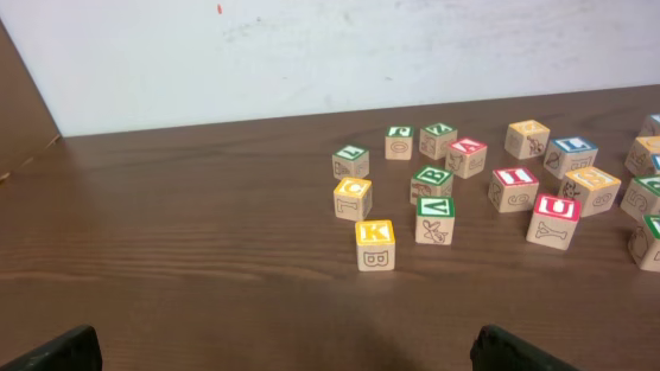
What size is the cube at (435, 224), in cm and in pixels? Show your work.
Actual size ~ 4.0 cm
Opposite edges: (435, 197), (435, 243)
Size in pixels = 243 - 197 = 46 px
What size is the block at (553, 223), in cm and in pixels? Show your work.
Actual size ~ 4.1 cm
Opposite edges: (548, 246), (560, 198)
Size in pixels = sqrt((560 - 548)**2 + (246 - 198)**2) = 49 px
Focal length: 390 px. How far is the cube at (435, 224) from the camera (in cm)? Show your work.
Distance = focal length * actual size / size in pixels = 390 * 4.0 / 46 = 33.9 cm
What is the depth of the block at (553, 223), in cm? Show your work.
Distance = focal length * actual size / size in pixels = 390 * 4.1 / 49 = 32.6 cm
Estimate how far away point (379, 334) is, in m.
0.274
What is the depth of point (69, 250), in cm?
41.5
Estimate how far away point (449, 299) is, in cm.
28.9
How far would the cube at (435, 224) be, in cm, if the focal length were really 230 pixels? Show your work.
Distance = focal length * actual size / size in pixels = 230 * 4.0 / 46 = 20.0 cm
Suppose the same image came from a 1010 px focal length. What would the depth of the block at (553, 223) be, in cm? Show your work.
Distance = focal length * actual size / size in pixels = 1010 * 4.1 / 49 = 84.5 cm
